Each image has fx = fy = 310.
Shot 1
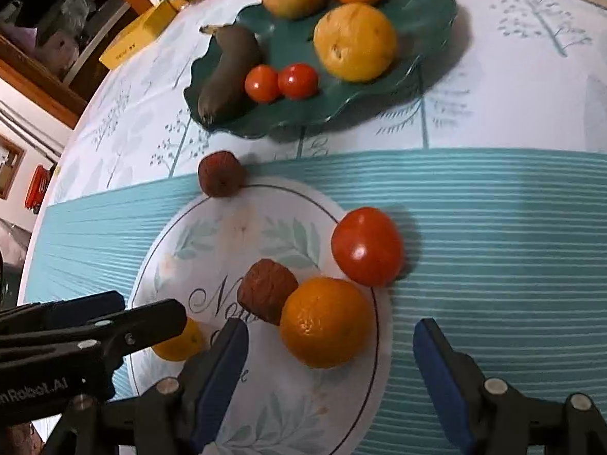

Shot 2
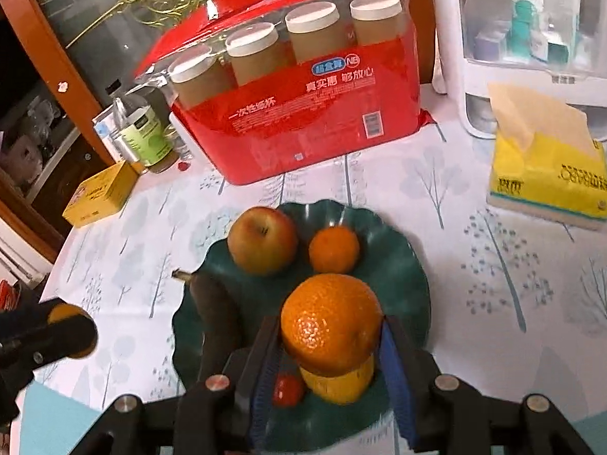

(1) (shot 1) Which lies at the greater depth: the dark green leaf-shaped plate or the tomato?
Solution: dark green leaf-shaped plate
